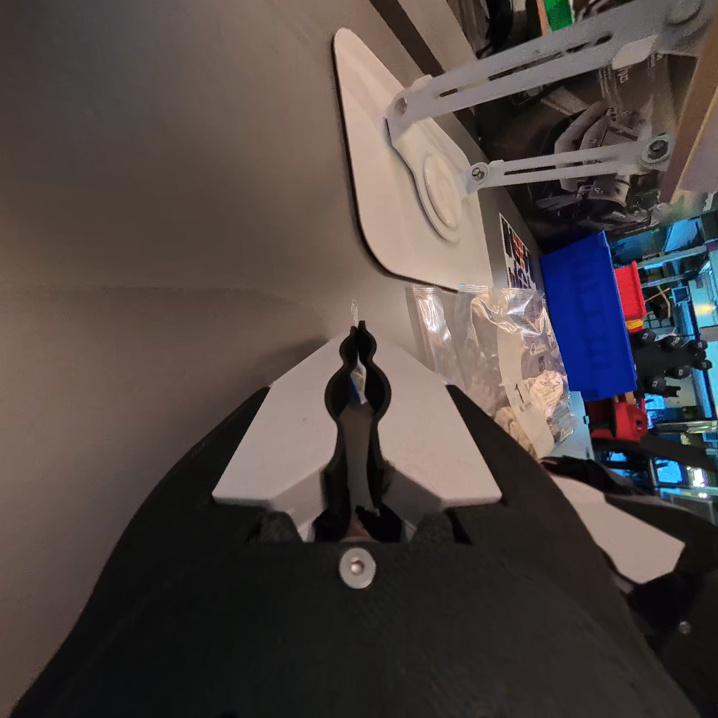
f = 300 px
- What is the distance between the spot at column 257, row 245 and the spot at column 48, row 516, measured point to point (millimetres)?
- 110 millimetres
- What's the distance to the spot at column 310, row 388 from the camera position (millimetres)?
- 94 millimetres
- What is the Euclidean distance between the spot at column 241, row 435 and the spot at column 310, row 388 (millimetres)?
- 25 millimetres
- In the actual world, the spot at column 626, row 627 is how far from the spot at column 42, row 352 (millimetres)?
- 135 millimetres
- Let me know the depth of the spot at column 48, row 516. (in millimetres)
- 75 millimetres
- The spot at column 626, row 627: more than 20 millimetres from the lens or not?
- yep
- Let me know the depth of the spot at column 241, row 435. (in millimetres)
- 78 millimetres
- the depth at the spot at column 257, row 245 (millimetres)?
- 131 millimetres
